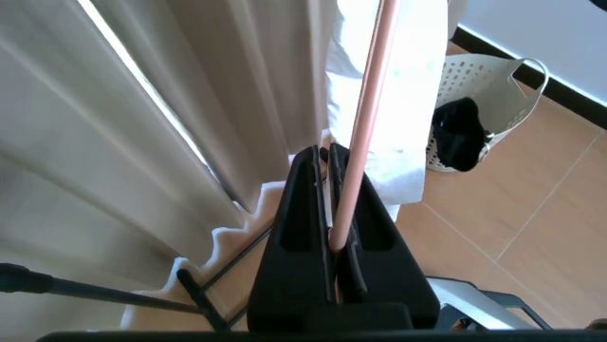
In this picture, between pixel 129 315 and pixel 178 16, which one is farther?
pixel 129 315

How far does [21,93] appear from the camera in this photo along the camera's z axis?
1.481 ft

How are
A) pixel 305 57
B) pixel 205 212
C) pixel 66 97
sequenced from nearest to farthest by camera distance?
pixel 66 97 → pixel 305 57 → pixel 205 212

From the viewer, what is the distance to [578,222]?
1137 mm

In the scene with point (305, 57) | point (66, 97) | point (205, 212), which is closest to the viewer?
point (66, 97)

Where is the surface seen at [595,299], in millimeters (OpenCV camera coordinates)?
(1006, 431, 1026)

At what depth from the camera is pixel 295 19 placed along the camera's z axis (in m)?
0.699

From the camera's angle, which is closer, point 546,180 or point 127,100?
point 127,100

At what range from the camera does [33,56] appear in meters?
0.437

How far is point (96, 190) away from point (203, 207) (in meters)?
0.398

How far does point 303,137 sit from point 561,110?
118.2cm

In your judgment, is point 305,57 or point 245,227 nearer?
point 305,57

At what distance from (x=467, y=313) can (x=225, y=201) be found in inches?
31.07

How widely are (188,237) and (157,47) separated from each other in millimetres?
665

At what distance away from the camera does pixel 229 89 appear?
730mm

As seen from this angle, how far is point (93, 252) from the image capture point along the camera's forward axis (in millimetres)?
743

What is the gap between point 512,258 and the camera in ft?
3.617

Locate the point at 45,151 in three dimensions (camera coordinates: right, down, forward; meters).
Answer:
(-0.434, -0.036, 0.520)

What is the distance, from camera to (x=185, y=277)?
115.2 centimetres

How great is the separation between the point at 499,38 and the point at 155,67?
1495 mm

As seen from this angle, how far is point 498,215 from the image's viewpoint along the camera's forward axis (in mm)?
1175

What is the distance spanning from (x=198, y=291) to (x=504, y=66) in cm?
138.3

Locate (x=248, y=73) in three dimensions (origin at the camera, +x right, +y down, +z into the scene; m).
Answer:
(-0.119, -0.236, 0.731)
